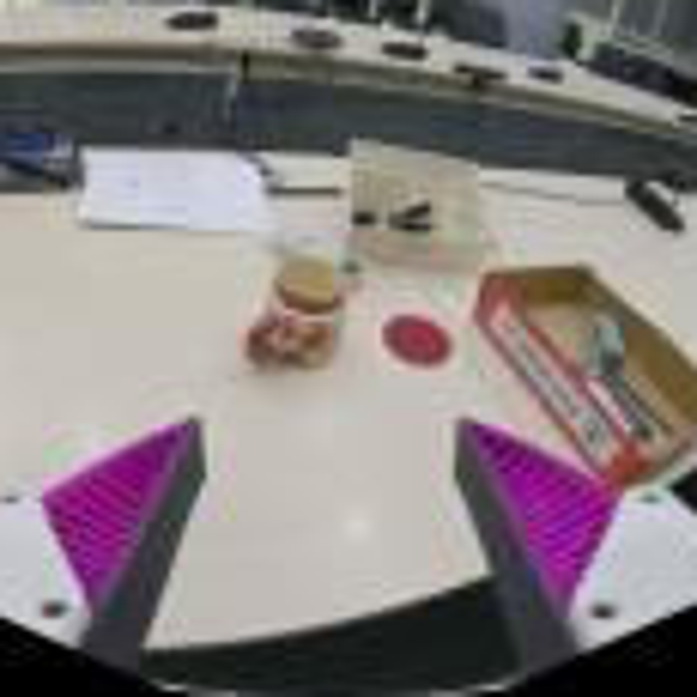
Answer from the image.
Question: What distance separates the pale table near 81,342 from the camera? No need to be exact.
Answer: 53 cm

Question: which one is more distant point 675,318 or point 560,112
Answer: Point 560,112

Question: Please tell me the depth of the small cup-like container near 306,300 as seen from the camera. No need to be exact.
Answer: 53 cm

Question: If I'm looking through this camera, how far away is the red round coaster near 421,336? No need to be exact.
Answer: 67 cm

